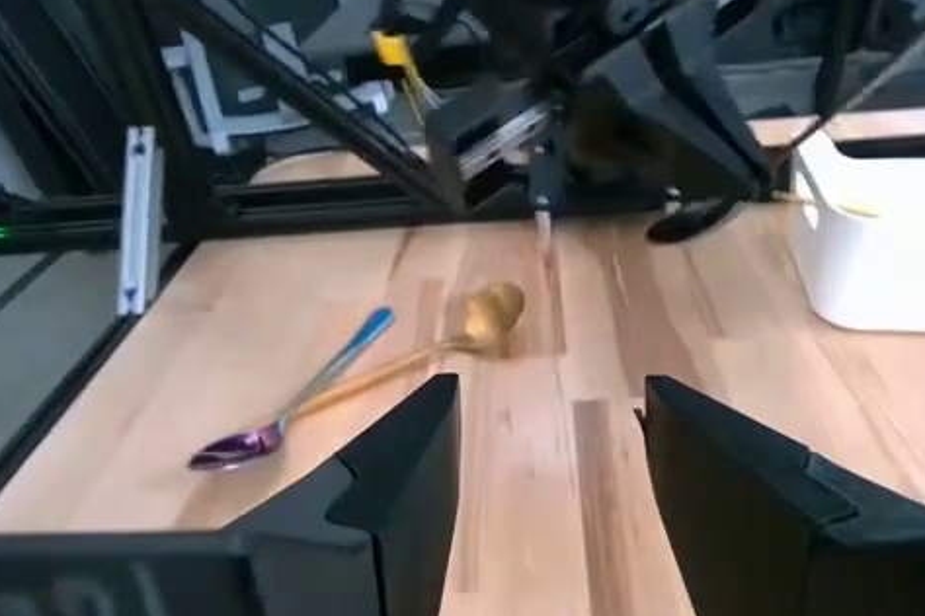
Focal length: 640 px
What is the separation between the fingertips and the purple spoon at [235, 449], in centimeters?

Around 28.9 cm

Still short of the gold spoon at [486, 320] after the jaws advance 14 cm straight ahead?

Yep

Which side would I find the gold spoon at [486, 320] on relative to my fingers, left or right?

Left

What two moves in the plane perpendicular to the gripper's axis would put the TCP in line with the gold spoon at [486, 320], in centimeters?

1.9 cm to the left / 10.9 cm down

